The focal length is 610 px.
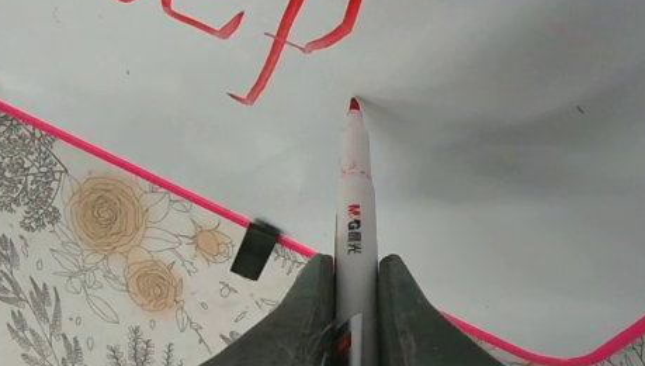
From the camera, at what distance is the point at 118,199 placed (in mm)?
305

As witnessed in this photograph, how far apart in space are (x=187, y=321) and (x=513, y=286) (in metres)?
0.168

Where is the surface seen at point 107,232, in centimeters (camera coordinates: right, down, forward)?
(-10.7, 2.5, 30.9)

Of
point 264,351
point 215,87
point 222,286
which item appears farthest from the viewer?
point 222,286

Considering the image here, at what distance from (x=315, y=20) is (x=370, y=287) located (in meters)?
0.079

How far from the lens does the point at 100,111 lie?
9.68 inches

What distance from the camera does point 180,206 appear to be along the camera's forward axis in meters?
0.301

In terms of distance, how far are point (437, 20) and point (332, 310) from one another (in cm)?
8.0

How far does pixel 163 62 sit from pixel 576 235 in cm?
14.7

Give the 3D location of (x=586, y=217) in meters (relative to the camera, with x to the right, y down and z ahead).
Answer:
(0.081, 0.011, 0.180)

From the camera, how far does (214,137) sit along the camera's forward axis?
22.8cm

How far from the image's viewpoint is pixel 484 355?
85 mm

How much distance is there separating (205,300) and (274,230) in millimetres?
74

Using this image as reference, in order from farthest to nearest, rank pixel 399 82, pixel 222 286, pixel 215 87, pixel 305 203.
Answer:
pixel 222 286 > pixel 305 203 > pixel 215 87 > pixel 399 82

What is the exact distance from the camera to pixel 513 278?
0.215 m

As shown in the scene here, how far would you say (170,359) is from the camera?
0.314 meters

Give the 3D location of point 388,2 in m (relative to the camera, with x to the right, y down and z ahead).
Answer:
(0.017, -0.046, 0.157)

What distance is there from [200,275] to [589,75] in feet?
0.704

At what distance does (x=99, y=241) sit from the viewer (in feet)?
1.018

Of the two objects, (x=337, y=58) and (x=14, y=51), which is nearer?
(x=337, y=58)

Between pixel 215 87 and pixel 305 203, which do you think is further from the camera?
pixel 305 203

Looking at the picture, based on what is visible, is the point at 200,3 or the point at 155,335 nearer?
the point at 200,3

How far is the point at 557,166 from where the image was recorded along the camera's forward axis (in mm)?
171
